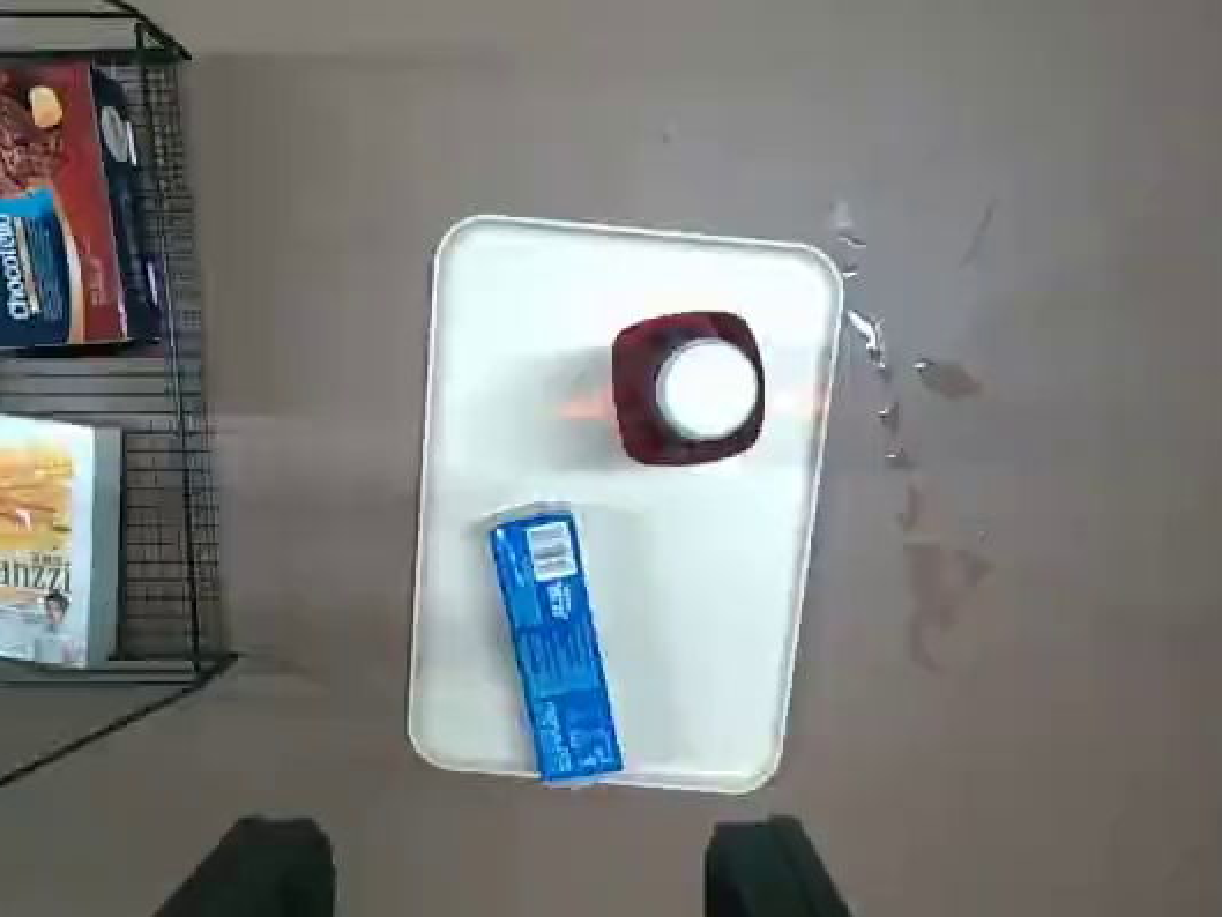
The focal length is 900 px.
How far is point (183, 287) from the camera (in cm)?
58.1
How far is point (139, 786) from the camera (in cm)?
64.9
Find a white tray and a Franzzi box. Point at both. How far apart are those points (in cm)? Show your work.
White tray: pixel (525, 345), depth ≈ 58.9 cm
Franzzi box: pixel (21, 539), depth ≈ 56.5 cm
Difference across the image ≈ 34.4 cm
Depth difference = 58.9 − 56.5 = 2.4 cm
Distance = √(difference across the image² + depth difference²) = √(34.4² + 2.4²) = 34.5 cm
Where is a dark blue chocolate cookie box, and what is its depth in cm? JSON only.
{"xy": [21, 204], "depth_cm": 51.0}
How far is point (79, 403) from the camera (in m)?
0.596
